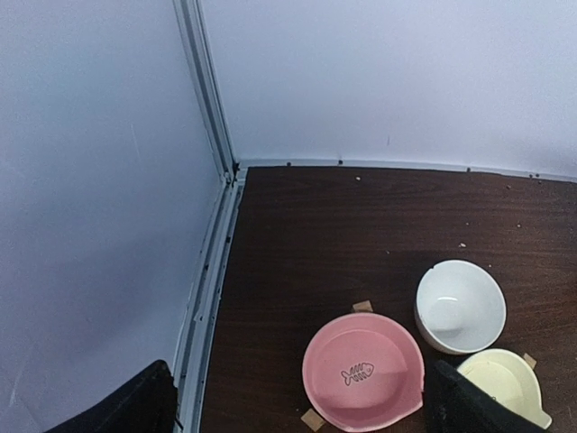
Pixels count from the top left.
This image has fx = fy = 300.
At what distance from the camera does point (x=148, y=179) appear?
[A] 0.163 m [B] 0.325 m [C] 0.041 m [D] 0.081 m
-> [B]
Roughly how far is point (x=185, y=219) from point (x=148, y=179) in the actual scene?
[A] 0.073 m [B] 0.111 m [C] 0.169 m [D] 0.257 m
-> [B]
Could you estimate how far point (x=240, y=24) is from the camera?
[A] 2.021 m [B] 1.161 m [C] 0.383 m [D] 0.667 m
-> [C]
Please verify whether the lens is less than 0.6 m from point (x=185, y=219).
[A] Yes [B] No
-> [A]
